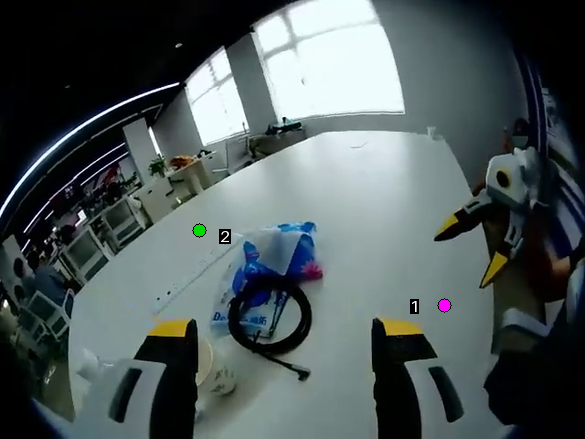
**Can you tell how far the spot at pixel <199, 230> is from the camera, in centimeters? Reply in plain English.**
Estimated at 59.7 cm.

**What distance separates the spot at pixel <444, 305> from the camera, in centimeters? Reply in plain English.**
It's roughly 21.0 cm from the lens.

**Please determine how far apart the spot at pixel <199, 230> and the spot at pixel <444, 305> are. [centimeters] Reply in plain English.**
My estimate is 67.4 cm.

